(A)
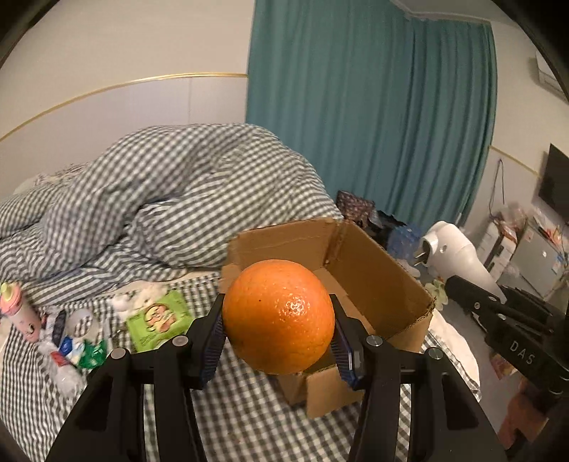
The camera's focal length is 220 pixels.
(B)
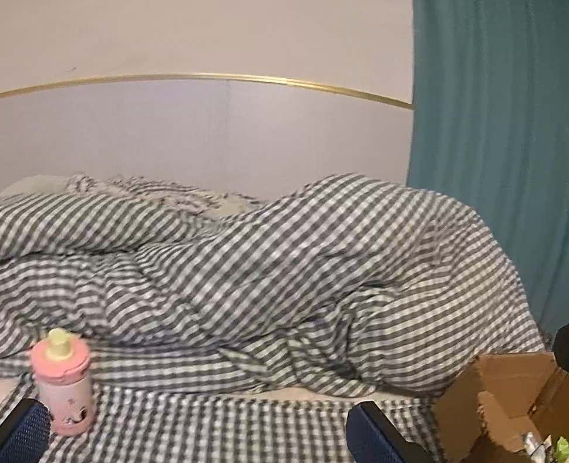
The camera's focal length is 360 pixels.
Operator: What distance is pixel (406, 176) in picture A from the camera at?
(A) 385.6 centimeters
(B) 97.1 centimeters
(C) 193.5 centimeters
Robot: C
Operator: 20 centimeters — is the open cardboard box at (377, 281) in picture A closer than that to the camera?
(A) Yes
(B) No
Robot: B
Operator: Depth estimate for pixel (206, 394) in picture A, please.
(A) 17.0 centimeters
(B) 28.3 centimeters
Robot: B
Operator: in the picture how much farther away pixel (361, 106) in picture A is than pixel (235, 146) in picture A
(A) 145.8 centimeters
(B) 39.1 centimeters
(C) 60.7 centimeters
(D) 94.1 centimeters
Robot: D
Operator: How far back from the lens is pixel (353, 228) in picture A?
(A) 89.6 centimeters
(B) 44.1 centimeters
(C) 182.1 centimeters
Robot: B
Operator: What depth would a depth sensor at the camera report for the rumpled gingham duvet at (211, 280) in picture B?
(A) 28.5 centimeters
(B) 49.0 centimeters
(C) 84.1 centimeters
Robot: B
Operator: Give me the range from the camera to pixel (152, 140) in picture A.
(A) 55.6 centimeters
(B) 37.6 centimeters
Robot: B
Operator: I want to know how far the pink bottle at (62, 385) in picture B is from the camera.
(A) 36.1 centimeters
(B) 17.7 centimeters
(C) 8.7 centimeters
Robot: A
